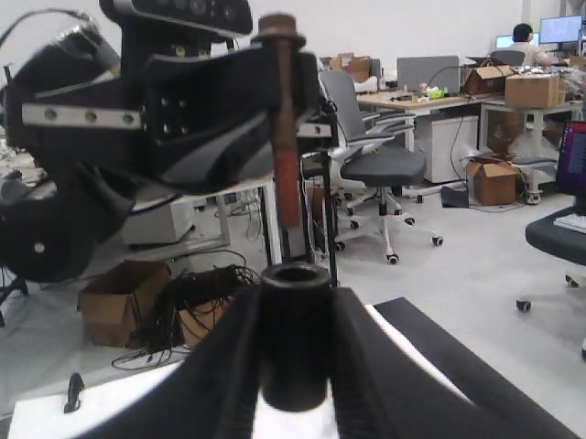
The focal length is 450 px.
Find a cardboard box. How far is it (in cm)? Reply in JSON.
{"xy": [116, 302], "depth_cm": 201.2}
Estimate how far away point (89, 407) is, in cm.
67.1
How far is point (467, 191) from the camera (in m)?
3.539
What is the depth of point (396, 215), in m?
3.076
